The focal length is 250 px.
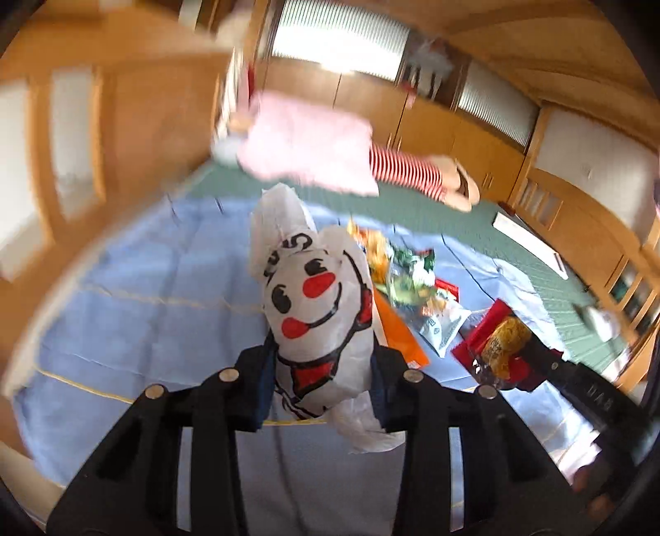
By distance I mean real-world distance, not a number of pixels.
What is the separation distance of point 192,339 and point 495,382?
0.33 meters

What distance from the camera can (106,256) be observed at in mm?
334

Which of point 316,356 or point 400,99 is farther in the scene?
point 400,99

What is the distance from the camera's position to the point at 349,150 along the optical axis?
0.87 m

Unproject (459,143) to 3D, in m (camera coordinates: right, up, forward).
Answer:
(0.881, 0.772, 1.286)

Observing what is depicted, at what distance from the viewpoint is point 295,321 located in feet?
0.32

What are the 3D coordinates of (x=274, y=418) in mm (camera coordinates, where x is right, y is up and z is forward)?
(-47, -156, 222)

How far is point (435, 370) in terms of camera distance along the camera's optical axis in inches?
12.22

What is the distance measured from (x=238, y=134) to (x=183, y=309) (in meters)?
0.81

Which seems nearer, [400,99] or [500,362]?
[500,362]

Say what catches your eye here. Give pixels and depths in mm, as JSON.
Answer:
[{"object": "crumpled white plastic bag", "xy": [317, 288], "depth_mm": 100}, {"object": "blue sheet", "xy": [144, 297], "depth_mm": 297}]

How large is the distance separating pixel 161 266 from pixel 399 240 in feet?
1.73

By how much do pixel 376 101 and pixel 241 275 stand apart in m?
1.27

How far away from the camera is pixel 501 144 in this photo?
1.26 metres

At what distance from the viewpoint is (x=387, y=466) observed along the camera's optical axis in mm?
195

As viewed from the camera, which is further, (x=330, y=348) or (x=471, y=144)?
(x=471, y=144)

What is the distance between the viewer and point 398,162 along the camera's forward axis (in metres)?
1.03

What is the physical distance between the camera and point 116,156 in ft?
1.06
